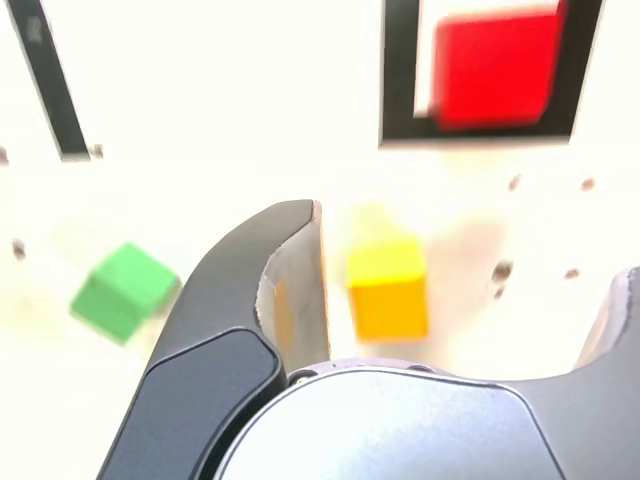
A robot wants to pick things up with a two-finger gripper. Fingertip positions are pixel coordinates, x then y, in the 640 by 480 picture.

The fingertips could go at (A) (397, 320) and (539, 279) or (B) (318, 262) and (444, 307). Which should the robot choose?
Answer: B

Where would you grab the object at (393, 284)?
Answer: [[334, 285], [439, 275]]

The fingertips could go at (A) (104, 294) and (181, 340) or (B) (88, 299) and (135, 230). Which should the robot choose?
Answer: B

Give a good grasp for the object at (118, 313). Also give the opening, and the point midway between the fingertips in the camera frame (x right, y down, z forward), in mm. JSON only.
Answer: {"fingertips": [[92, 254], [174, 311]], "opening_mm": 63, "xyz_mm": [-120, 28, 255]}

